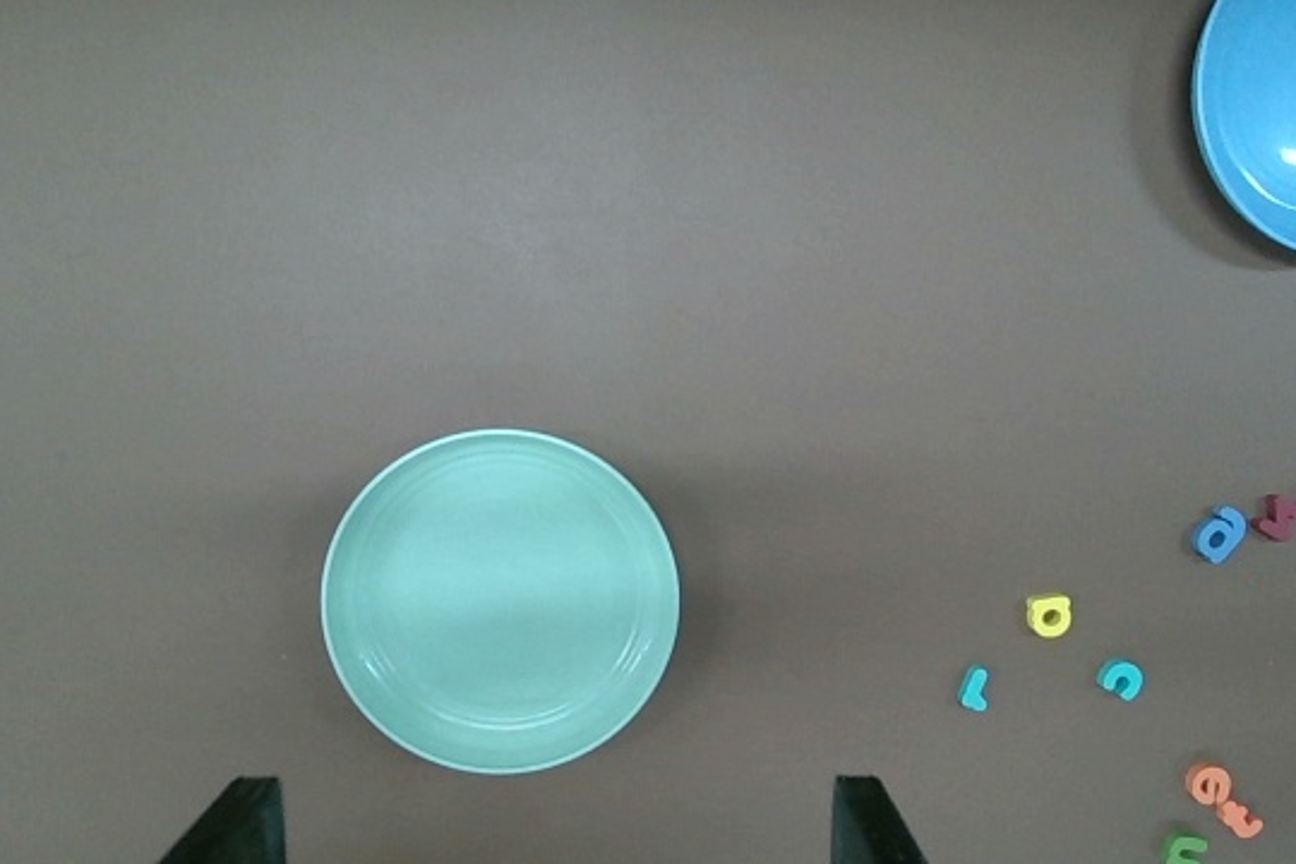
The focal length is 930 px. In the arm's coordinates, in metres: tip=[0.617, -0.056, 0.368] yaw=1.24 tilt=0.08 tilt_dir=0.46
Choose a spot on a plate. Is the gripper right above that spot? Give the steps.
Plate: at (502, 596)
Where the gripper would land: (562, 463)
Gap right in the image ≈ -0.037 m
Gap up in the image ≈ -0.078 m
Image right, in the arm's axes = (cos(yaw), sin(yaw)) = (cos(1.24), sin(1.24)) = (0.325, 0.946)
Image up, in the arm's axes = (-sin(yaw), cos(yaw)) = (-0.946, 0.325)
Move = gap right × image right + gap up × image up = -0.037 × (0.325, 0.946) + (-0.078) × (-0.946, 0.325) = (0.062, -0.060) m
Goal = tip + move = (0.617, -0.056) + (0.062, -0.060) = (0.679, -0.116) m
Length of the move = √(0.062² + (-0.060)²) = 0.086 m
Lined up (within 0.02 m)? 0.086 ≥ 0.02, so no
